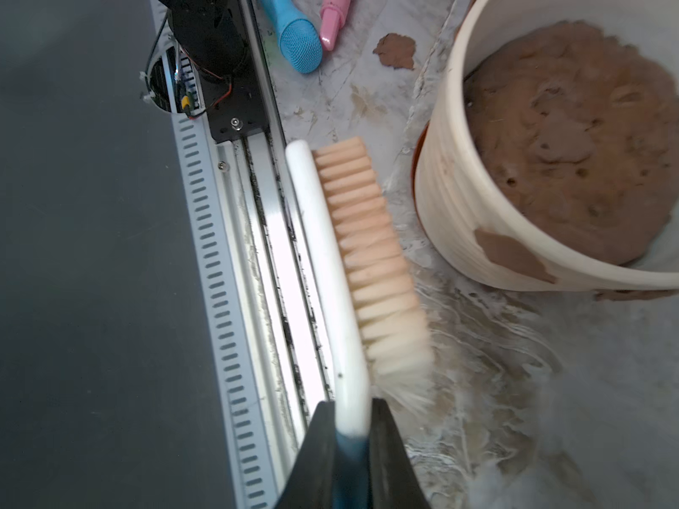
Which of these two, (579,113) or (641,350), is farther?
(641,350)

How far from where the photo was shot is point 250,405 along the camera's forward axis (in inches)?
12.24

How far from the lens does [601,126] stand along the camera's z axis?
201 millimetres

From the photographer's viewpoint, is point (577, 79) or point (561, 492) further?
point (561, 492)

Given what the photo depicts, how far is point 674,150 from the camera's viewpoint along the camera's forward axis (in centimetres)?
19.5

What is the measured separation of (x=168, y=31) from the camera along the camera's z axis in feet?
1.268

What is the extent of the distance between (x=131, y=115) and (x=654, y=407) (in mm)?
665

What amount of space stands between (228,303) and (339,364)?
0.280 metres

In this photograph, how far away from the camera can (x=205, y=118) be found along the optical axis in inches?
14.30

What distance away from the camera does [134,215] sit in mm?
357

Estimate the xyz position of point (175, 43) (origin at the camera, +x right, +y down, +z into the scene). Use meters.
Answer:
(-0.210, -0.254, 0.376)

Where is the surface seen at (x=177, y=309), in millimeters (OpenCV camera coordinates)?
(-184, 58, 335)

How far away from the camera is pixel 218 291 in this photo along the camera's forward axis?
0.332 m

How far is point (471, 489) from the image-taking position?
0.907 feet

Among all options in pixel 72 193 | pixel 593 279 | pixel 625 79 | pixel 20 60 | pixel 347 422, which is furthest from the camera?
pixel 20 60

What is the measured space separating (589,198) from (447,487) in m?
0.276

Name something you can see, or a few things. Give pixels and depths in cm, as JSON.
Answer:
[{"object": "white-backed scrubbing brush", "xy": [347, 264], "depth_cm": 9.3}]

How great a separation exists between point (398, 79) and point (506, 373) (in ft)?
1.106
